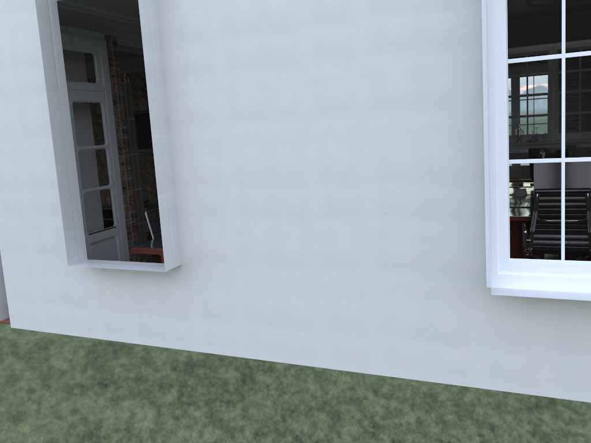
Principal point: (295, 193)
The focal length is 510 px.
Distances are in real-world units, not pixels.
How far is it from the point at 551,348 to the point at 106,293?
3.33m

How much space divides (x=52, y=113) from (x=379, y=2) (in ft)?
8.57

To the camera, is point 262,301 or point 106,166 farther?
point 106,166

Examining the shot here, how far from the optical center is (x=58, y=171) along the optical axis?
4.02 m

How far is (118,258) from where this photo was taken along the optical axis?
221 inches

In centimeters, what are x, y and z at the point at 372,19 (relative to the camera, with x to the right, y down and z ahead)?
(47, -106, 312)

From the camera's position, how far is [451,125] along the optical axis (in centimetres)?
303

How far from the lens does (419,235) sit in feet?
10.5

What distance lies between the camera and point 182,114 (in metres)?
3.73

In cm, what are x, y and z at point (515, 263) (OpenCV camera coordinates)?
(124, 40, 289)

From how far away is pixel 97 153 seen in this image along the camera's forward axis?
939cm

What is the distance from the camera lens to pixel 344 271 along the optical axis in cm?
342

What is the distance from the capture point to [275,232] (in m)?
3.58

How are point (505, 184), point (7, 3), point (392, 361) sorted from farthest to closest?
point (7, 3) > point (392, 361) > point (505, 184)

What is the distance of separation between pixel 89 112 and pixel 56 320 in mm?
2350

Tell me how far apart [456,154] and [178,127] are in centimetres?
197

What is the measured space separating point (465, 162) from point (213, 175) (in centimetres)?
174

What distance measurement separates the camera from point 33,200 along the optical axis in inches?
175

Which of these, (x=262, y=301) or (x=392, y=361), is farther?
(x=262, y=301)

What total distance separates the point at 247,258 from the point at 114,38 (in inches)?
129

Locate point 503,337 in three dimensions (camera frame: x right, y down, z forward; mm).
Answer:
(1258, 876, 3090)

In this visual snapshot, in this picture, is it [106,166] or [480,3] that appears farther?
[106,166]

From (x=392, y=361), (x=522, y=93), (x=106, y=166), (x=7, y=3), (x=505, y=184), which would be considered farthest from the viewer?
(x=106, y=166)
